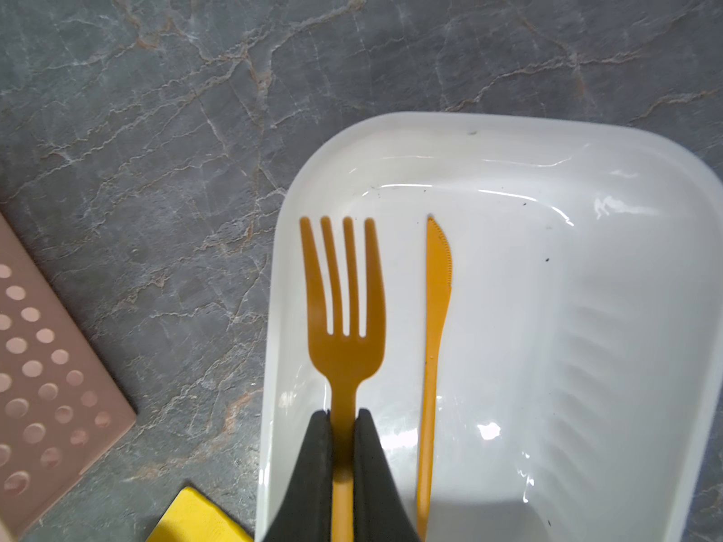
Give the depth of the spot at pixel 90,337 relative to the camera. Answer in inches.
Roughly 7.8 in.
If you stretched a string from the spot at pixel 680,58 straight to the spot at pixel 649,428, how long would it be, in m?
About 0.167 m.
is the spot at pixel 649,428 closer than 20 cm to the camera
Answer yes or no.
yes
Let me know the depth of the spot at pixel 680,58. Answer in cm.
15.8 cm, roughly.
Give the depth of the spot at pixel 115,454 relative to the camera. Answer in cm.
It's 21.1 cm away.
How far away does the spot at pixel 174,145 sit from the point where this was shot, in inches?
Roughly 6.9 in.
